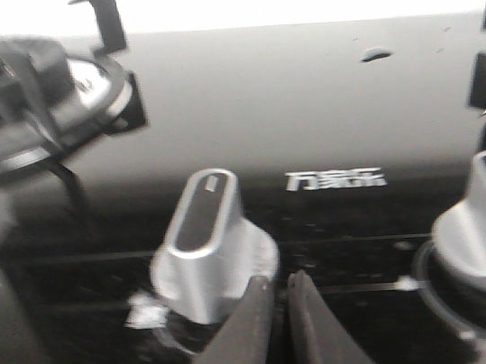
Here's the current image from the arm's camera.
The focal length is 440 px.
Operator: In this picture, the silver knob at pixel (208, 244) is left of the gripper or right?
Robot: Left
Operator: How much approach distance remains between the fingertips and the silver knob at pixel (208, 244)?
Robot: 1.6 cm
